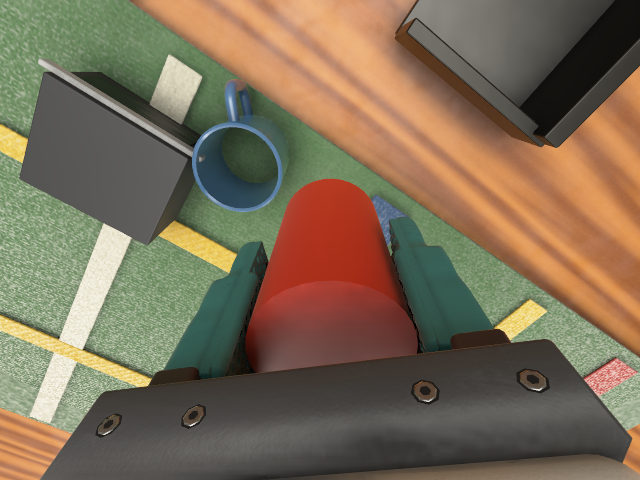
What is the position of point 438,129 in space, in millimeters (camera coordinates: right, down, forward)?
(145, -135, 393)

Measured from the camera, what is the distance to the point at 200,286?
489 millimetres

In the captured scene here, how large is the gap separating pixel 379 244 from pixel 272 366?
60 millimetres

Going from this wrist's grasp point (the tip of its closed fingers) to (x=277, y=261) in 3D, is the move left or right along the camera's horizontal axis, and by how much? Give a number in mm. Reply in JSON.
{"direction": "left", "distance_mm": 20}

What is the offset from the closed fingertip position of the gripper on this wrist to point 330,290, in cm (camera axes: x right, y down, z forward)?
(-0.1, 0.7, -5.9)

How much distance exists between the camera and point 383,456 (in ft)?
0.16

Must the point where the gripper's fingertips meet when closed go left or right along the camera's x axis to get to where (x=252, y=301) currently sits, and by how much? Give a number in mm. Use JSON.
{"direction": "left", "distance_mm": 30}

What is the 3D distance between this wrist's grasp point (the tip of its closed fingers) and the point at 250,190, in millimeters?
260

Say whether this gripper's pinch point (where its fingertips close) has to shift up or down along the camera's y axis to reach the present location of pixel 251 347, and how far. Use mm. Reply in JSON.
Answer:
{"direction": "down", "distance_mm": 28}

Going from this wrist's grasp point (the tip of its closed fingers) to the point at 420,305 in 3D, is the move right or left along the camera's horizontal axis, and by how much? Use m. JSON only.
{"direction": "right", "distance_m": 0.024}

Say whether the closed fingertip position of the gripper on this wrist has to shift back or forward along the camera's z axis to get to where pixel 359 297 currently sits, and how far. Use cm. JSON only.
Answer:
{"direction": "back", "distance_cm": 5.8}

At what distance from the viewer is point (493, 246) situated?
46.5cm

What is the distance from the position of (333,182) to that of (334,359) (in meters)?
0.10

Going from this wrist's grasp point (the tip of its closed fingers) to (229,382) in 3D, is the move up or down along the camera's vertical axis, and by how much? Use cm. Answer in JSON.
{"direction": "down", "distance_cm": 2.2}

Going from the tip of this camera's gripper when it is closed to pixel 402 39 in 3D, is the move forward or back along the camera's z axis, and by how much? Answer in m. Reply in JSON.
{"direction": "forward", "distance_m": 0.163}

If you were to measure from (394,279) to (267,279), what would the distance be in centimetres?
4.4

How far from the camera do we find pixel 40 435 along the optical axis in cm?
70.8

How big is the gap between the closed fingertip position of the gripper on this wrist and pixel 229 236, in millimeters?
323

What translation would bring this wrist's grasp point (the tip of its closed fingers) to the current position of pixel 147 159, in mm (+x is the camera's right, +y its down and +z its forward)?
(-176, -88, 167)

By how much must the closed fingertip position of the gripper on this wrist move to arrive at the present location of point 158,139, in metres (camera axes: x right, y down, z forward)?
(-0.162, -0.105, 0.160)
